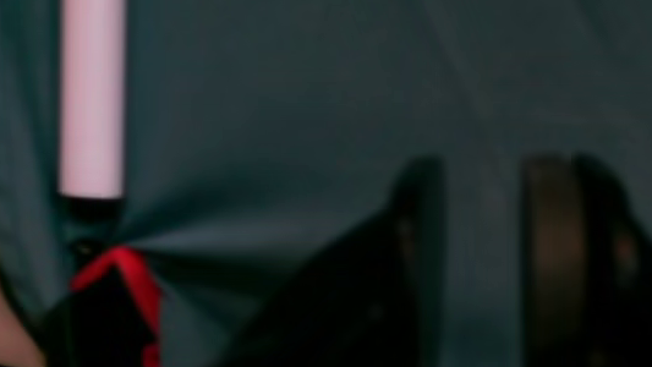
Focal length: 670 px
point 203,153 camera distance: 22.1 cm.
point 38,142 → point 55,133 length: 0.5 cm.
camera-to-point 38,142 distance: 23.6 cm.
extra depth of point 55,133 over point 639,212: 9.4 cm.
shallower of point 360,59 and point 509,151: Point 509,151.
